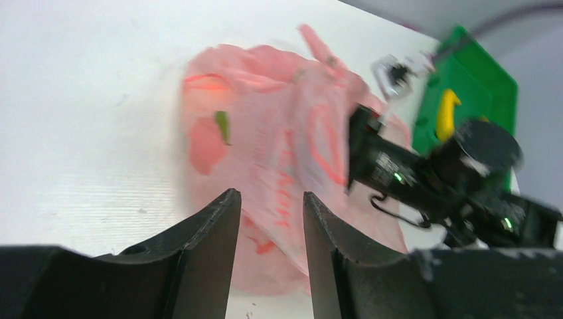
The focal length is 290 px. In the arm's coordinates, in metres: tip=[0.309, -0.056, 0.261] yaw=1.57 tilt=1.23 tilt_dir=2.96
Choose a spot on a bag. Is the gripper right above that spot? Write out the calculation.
Bag: at (270, 101)
Going straight down, the gripper lands at: (188, 228)
Gap right in the image ≈ 0.048 m
Gap up in the image ≈ 0.123 m
Image right, in the arm's axes = (cos(yaw), sin(yaw)) = (cos(1.57), sin(1.57)) = (0.001, 1.000)
Image up, in the arm's axes = (-sin(yaw), cos(yaw)) = (-1.000, 0.001)
Move = gap right × image right + gap up × image up = 0.048 × (0.001, 1.000) + 0.123 × (-1.000, 0.001) = (-0.123, 0.048) m
Goal = tip + move = (0.309, -0.056) + (-0.123, 0.048) = (0.186, -0.008) m
Distance to move = √((-0.123)² + 0.048²) = 0.132 m
Lined up (within 0.02 m)? 0.132 ≥ 0.02, so no
